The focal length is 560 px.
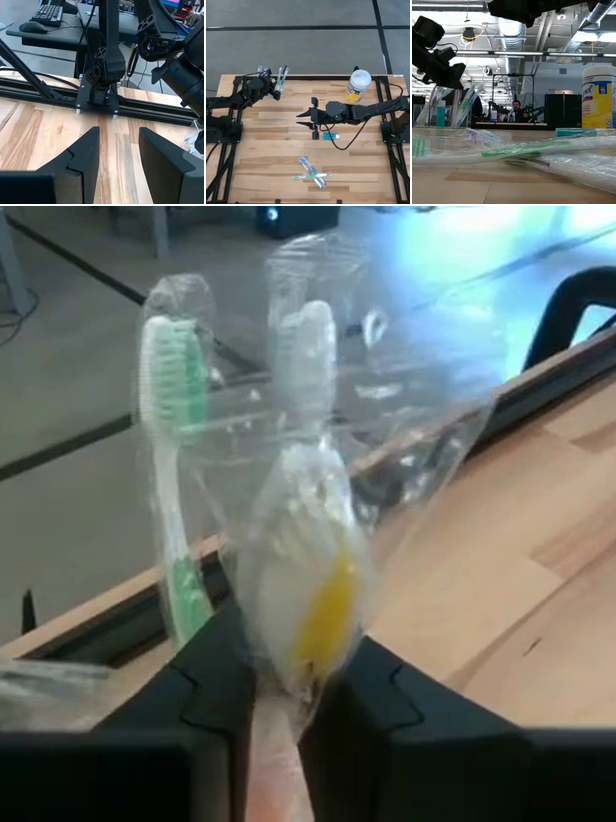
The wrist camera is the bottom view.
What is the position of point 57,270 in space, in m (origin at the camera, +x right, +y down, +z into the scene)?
(-1.496, -1.463, 3.120)

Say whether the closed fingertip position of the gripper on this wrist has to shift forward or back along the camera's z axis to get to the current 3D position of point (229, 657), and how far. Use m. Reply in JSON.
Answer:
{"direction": "back", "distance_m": 0.034}

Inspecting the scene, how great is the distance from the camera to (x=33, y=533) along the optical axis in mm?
1546

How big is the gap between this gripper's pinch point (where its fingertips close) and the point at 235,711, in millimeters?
48

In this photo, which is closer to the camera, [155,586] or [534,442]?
[155,586]

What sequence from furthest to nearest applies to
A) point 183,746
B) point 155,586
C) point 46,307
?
point 46,307 > point 155,586 > point 183,746

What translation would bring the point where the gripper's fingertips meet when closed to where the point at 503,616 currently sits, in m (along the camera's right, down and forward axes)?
(0.103, 0.031, 0.182)

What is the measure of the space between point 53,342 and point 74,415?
693mm

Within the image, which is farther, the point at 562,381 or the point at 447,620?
the point at 562,381

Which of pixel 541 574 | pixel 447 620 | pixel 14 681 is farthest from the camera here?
pixel 541 574

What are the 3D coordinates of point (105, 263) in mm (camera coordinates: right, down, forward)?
(-1223, -1518, 3197)

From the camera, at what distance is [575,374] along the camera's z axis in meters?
0.454

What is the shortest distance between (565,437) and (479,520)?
11.5 centimetres

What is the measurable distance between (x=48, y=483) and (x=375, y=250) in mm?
2384

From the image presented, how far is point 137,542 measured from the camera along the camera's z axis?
60.86 inches

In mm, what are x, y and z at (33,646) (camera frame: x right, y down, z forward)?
(-125, 60, 235)

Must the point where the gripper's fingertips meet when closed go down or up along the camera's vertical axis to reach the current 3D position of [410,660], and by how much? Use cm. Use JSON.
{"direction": "down", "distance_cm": 4.8}

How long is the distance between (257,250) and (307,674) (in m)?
3.665

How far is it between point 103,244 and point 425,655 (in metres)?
3.886

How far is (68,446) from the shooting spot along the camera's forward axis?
1.865m

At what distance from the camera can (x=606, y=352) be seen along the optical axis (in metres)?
0.482

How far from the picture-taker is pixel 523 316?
104.86 inches

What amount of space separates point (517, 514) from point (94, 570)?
1321mm

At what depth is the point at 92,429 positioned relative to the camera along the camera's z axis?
6.422 feet

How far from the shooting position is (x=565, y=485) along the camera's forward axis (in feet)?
1.214

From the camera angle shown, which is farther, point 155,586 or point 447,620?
point 447,620

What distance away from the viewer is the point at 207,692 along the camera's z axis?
0.065 m
